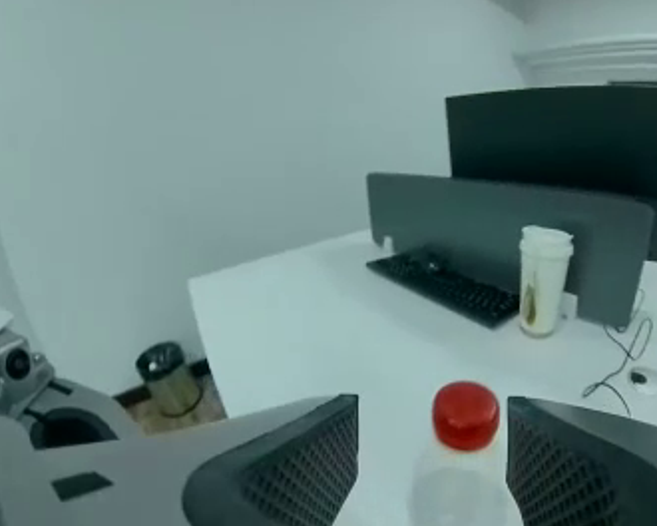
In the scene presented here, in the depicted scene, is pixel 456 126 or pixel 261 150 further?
pixel 261 150

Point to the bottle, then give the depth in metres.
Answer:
(458,517), 0.122 metres

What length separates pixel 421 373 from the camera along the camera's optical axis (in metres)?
0.450

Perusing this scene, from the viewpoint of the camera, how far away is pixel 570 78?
2.004 metres

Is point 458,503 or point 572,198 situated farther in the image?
point 572,198

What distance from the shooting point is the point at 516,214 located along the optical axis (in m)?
0.515

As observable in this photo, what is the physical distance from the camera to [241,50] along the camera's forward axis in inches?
55.74

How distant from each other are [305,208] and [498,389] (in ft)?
5.142

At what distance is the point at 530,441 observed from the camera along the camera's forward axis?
0.073m

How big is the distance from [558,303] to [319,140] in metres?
1.595

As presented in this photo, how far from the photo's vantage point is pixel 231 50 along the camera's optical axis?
139.9 cm

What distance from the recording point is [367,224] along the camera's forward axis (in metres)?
2.013

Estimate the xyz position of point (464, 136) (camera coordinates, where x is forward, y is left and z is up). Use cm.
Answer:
(70.7, -34.4, 34.1)

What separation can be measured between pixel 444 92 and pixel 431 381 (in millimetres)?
2277

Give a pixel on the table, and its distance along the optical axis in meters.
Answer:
(305, 317), 0.683 meters

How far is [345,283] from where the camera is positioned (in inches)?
31.73

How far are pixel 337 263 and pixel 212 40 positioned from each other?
1314 mm

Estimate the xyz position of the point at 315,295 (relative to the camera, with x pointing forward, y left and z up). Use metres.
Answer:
(0.772, 0.033, -0.080)

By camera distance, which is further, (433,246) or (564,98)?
(433,246)
